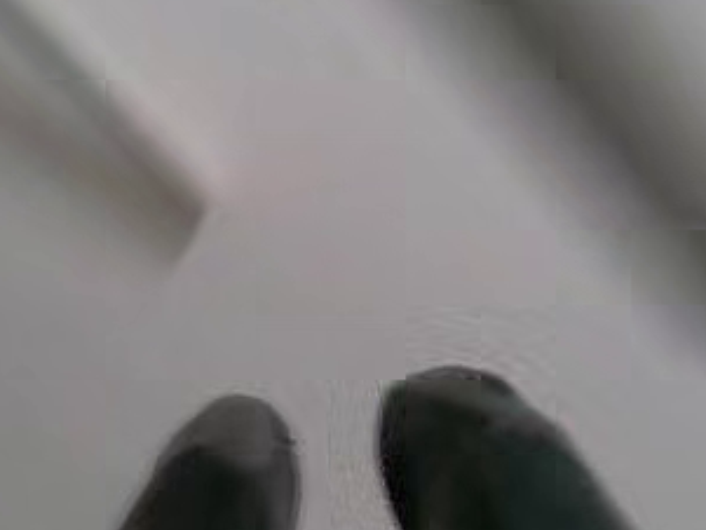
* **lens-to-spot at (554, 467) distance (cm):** 7.5
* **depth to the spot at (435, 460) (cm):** 8.1
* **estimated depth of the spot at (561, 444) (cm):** 8.1
